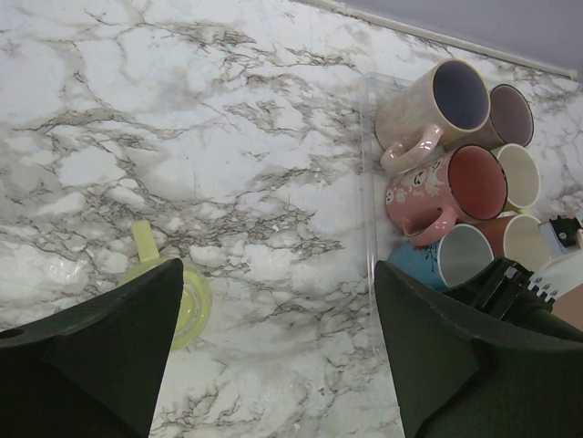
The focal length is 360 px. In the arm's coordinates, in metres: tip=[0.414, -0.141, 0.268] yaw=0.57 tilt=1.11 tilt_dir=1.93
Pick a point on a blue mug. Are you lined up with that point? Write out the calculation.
Blue mug: pixel (444, 265)
Spot straight below the gripper: (198, 284)
Offset right in the image ≈ 0.255 m
Offset up in the image ≈ 0.020 m
Image right, in the arm's axes = (cos(yaw), sin(yaw)) = (cos(0.57), sin(0.57)) = (0.842, 0.540)
Image up, in the arm's axes = (-sin(yaw), cos(yaw)) = (-0.540, 0.842)
Move = offset right × image right + offset up × image up = 0.255 × (0.842, 0.540) + 0.020 × (-0.540, 0.842) = (0.204, 0.155) m
Goal = tip + move = (0.414, -0.141) + (0.204, 0.155) = (0.618, 0.014) m
Distance to move = √(0.204² + 0.155²) = 0.256 m
Lined up (within 0.02 m)? 0.256 ≥ 0.02, so no
